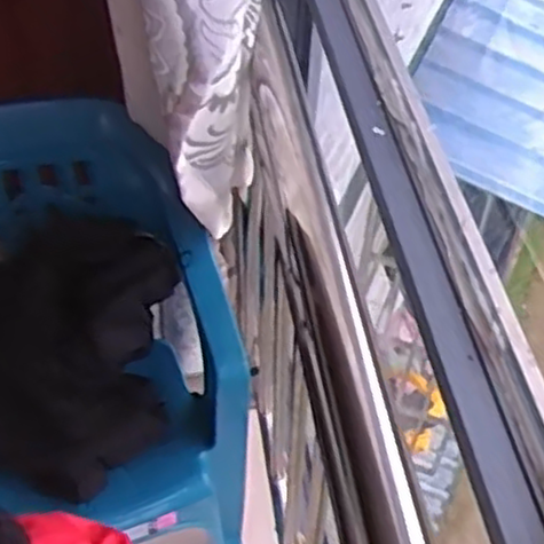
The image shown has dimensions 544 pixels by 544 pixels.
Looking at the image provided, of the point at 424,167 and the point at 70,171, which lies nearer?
the point at 424,167

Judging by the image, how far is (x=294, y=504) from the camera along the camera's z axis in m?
1.13

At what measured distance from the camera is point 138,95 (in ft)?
3.39

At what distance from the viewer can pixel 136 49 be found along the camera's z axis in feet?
3.04

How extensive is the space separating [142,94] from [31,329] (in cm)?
35.4

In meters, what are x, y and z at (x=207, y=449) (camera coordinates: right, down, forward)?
(-0.093, 0.259, 1.229)

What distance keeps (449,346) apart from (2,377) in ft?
2.37

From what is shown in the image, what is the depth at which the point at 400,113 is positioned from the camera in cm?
77.6

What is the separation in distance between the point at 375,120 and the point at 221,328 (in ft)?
1.79

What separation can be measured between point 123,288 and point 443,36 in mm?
1873

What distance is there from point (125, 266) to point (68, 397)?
19.2 centimetres

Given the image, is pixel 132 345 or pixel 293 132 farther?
pixel 132 345

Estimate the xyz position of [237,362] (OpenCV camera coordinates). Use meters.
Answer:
(-0.049, 0.130, 1.200)

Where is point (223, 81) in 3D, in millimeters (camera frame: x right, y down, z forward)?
(-48, -190, 828)

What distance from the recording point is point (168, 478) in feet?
3.96

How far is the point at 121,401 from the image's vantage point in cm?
119.1

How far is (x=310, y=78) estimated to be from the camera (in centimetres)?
141.9

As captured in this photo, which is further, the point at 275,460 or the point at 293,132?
the point at 275,460

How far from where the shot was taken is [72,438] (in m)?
1.15

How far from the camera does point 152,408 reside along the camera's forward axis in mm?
1225

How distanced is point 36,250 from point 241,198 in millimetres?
318

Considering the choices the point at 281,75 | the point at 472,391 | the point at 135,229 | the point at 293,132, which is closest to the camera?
the point at 472,391

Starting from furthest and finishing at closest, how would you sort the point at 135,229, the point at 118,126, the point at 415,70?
the point at 415,70 → the point at 135,229 → the point at 118,126
